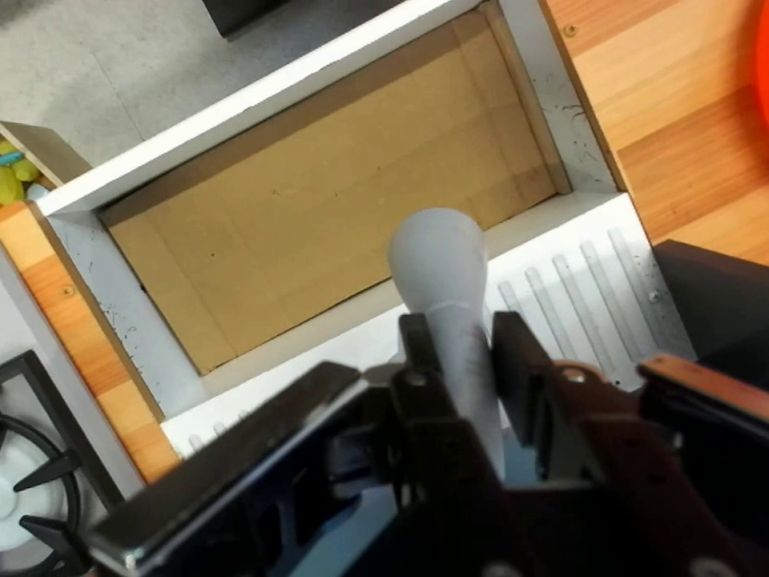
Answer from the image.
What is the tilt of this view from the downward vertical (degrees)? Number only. 12
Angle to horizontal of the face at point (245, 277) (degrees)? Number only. 3
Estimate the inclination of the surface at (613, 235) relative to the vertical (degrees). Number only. 90
